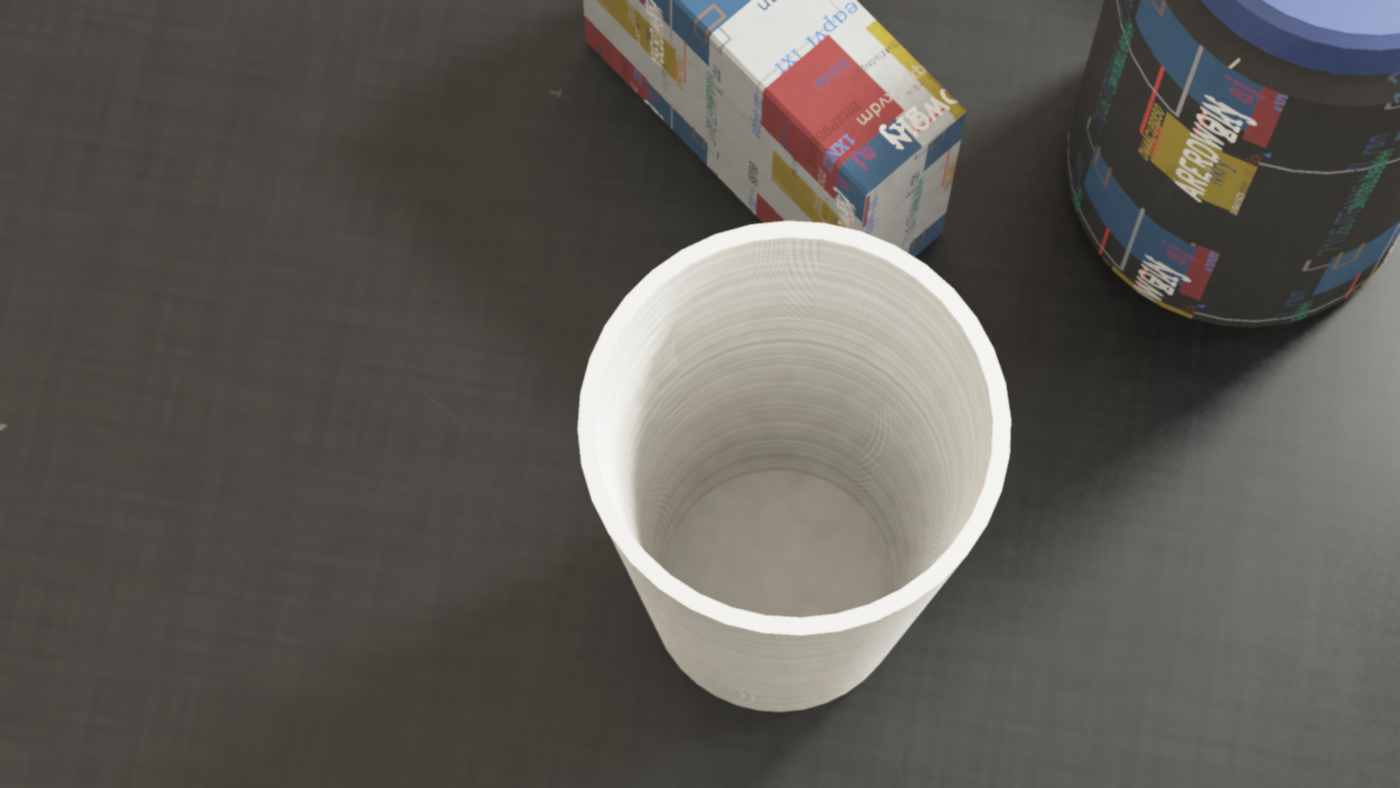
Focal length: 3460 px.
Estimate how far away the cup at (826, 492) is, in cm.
64.7
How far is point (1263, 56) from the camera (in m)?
0.609
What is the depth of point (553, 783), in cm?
70.2
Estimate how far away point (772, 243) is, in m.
0.619
